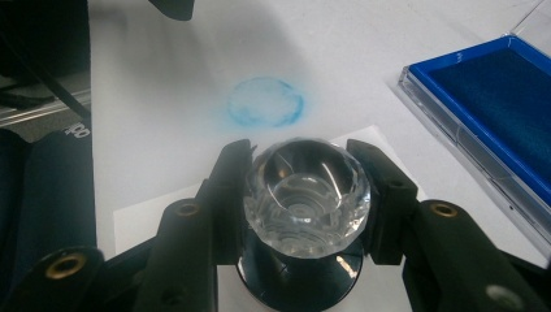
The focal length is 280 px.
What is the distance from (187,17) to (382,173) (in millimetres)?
121

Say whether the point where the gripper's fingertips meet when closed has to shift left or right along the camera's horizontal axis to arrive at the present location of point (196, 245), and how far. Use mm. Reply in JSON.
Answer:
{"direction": "left", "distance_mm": 26}

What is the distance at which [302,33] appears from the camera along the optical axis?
0.731ft

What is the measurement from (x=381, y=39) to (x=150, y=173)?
0.191 metres

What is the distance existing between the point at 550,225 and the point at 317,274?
11.4 cm

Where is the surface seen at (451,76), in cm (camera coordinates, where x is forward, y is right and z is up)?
(17.1, 10.8, 4.9)

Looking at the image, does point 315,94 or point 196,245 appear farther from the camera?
point 315,94

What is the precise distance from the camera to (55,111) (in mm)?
1129

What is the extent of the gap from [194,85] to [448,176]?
0.164 metres

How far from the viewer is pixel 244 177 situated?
86 mm

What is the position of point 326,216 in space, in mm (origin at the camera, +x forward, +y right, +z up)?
(78, 15, -16)

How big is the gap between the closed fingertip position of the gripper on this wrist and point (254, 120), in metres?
0.071

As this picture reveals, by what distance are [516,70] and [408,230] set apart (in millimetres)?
167

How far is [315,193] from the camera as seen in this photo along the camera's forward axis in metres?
0.082

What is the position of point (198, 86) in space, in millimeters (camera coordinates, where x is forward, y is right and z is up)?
(191, -51, 48)

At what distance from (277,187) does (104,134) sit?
0.136 m

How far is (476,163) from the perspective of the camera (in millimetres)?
150

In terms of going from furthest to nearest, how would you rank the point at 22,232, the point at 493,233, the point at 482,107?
the point at 22,232 → the point at 482,107 → the point at 493,233

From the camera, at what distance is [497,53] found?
0.598 ft

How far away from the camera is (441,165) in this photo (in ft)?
0.501

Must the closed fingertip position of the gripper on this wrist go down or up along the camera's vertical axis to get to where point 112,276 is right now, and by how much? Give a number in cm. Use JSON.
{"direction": "down", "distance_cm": 1.8}

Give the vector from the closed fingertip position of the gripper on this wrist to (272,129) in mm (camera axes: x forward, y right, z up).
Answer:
(56, -10, 25)

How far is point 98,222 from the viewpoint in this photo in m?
0.137

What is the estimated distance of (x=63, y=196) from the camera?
0.636 feet

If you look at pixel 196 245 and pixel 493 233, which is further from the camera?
pixel 493 233

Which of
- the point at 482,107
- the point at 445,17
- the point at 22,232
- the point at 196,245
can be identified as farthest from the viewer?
the point at 445,17

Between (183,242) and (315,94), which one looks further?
(315,94)
